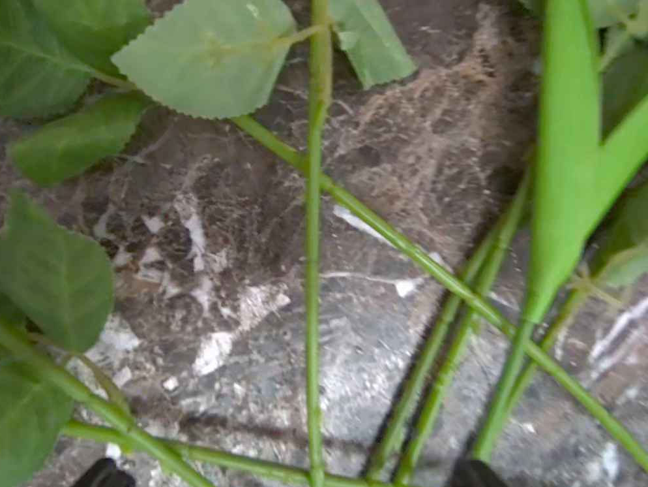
fingertip plane to the crossed stems at column 314, row 250 (centimetres): 7
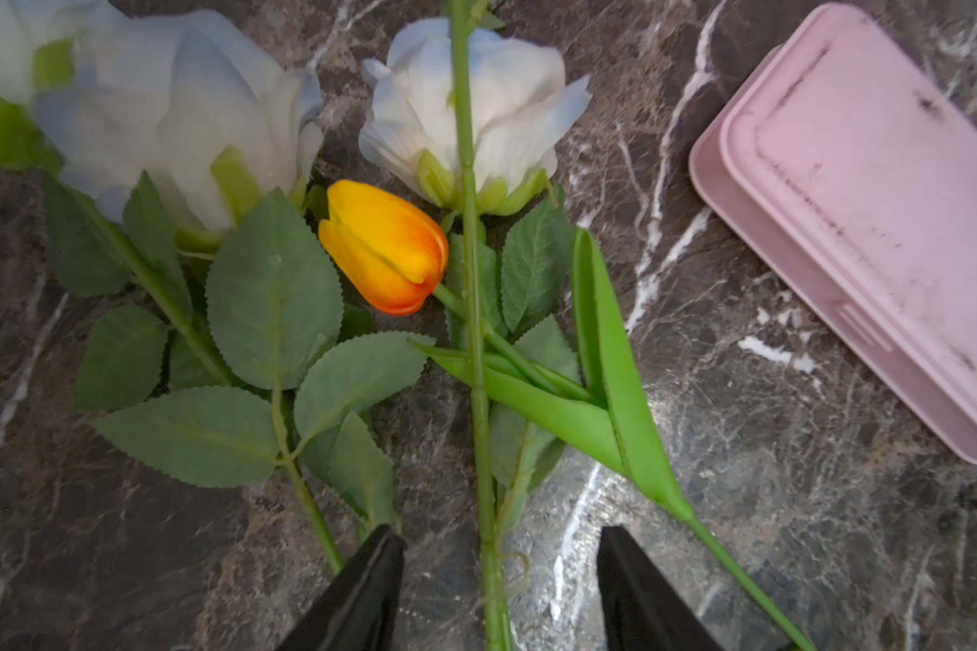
fingertip plane to the white-bluish rose at column 475, row 104 (centimetres): 7
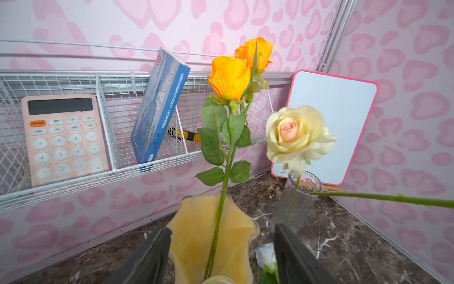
fingertip plane to the creamy yellow vase at column 196, row 236 (centimetres): 13
